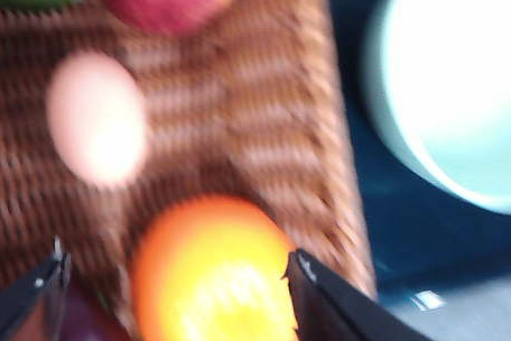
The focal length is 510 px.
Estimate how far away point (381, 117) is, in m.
0.264
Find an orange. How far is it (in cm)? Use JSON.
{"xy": [210, 293], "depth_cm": 20.4}
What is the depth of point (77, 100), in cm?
21.4
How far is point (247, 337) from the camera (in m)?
0.205
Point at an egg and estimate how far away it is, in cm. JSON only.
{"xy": [95, 100], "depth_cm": 21.4}
